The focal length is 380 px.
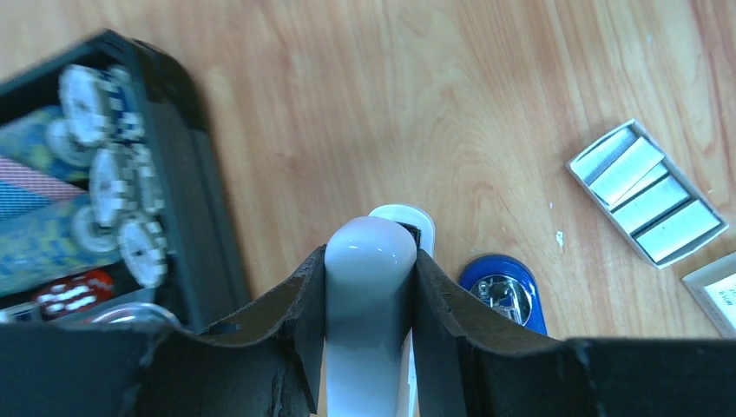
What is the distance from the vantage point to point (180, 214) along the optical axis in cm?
18.0

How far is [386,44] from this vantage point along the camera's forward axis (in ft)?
0.612

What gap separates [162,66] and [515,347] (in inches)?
8.08

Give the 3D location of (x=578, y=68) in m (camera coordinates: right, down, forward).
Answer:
(0.090, -0.063, 0.164)

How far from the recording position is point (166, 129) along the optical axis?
0.183 m

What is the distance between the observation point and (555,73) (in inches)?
6.57

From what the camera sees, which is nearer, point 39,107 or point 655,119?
point 655,119

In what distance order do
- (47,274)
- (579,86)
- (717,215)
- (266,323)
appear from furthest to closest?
1. (47,274)
2. (579,86)
3. (717,215)
4. (266,323)

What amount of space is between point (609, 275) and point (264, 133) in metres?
0.187

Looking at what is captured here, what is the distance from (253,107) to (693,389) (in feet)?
0.706

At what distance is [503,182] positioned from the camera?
17.7 centimetres

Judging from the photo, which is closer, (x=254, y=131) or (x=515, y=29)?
(x=515, y=29)

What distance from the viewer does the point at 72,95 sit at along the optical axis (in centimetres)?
18.6

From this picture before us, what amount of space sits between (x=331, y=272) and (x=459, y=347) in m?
0.058

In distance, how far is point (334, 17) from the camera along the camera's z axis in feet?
0.632

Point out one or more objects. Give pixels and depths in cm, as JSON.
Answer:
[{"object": "poker chips", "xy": [113, 187], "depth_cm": 18.3}, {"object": "staples", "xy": [647, 193], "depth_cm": 15.4}]

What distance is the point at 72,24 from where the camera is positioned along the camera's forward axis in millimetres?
241

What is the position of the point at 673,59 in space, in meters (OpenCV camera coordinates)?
(0.124, -0.063, 0.154)
